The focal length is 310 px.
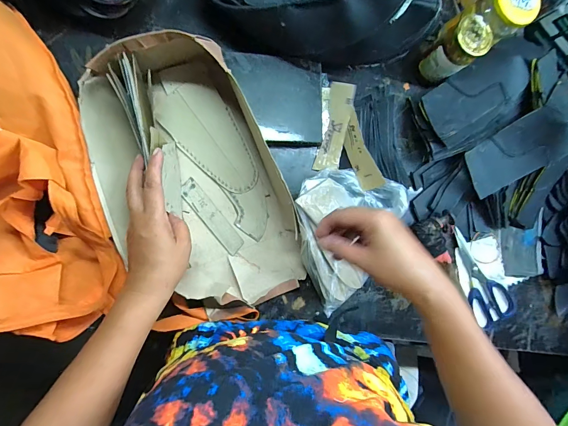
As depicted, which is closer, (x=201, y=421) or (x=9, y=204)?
(x=201, y=421)

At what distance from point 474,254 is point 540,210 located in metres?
0.157

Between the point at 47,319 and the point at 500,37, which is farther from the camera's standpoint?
the point at 500,37

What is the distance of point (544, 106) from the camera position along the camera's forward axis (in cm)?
46.8

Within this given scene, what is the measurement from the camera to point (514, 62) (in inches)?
18.69

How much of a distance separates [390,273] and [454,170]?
1.031ft

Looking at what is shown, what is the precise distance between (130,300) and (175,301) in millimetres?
122

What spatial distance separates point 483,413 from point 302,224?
0.272 metres

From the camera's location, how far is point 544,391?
0.783 meters

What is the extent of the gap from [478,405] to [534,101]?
0.461 m

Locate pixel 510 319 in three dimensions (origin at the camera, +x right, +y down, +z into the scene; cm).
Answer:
(41.8, 19.7, 56.9)

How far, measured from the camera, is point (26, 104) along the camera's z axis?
34.6 centimetres

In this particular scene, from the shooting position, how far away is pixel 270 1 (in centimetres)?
38.8

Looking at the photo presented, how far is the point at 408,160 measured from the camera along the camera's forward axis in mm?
536

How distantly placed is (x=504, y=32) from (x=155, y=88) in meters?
0.518

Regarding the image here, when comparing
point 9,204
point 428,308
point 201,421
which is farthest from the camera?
point 9,204

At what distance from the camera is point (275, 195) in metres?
0.479

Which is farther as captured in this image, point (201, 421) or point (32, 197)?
point (32, 197)

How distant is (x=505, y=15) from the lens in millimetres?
426

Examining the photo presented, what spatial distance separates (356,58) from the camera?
0.458 m

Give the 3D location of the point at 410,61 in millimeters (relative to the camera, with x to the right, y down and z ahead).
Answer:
(220, -262, 536)

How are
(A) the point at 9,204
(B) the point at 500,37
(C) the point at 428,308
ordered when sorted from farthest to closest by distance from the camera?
(B) the point at 500,37 → (A) the point at 9,204 → (C) the point at 428,308

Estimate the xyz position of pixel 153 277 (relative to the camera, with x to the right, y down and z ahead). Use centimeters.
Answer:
(-14.0, 7.0, 34.2)
